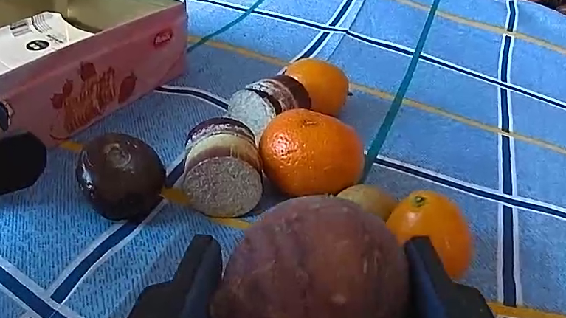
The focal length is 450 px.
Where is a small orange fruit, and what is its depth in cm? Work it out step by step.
Position in the image: (312, 154)
Edges: (261, 155), (362, 149)
Span in the image = sqrt((362 - 261)**2 + (155 - 149)**2) = 101 px
Physical span ~ 4.3 cm
Distance = focal length * physical span / span in the image = 450 * 4.3 / 101 = 19.2 cm
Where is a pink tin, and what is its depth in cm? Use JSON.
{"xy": [136, 48], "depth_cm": 24.4}
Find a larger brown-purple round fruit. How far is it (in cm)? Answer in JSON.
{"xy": [312, 297], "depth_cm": 9.0}
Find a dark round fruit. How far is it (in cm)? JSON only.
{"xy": [119, 171], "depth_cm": 17.0}
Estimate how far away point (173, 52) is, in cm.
27.7
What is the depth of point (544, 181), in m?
0.24
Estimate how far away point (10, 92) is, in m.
0.17
